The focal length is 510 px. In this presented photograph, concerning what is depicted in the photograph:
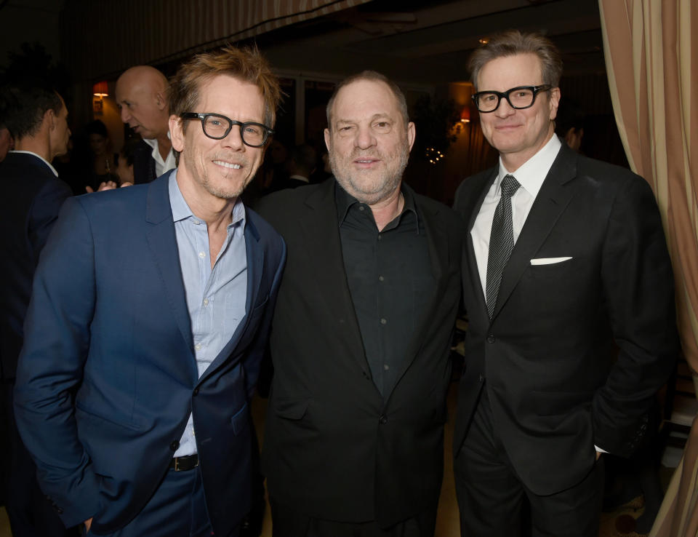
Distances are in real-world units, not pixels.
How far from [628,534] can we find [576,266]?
1.93 meters

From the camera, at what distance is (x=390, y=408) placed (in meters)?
1.68

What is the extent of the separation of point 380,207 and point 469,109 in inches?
385

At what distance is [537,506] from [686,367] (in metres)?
2.09

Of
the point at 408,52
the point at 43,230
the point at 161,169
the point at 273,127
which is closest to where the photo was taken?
the point at 273,127

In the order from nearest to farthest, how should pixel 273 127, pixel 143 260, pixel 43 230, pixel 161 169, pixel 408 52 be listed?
1. pixel 143 260
2. pixel 273 127
3. pixel 43 230
4. pixel 161 169
5. pixel 408 52

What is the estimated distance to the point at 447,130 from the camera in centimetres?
898

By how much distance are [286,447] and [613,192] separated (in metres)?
1.35

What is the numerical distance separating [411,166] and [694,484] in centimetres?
887

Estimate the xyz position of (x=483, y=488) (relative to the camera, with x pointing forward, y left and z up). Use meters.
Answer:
(1.84, -0.48, -0.79)

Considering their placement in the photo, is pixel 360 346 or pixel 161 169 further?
pixel 161 169

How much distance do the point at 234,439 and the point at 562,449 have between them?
106cm

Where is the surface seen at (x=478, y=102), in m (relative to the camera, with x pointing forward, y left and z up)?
(1.83, -0.46, 0.59)

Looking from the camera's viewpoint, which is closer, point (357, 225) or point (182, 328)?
point (182, 328)

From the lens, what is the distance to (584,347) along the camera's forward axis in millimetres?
1660

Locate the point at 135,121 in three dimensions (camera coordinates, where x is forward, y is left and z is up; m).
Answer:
(2.83, 1.18, 0.82)

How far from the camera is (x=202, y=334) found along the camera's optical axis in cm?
148

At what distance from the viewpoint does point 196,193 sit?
1.50 metres

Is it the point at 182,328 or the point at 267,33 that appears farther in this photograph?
the point at 267,33

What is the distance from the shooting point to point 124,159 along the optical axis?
4.00m

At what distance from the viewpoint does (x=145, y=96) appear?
2787mm

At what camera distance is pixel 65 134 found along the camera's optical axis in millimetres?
2604

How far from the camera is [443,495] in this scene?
295 cm
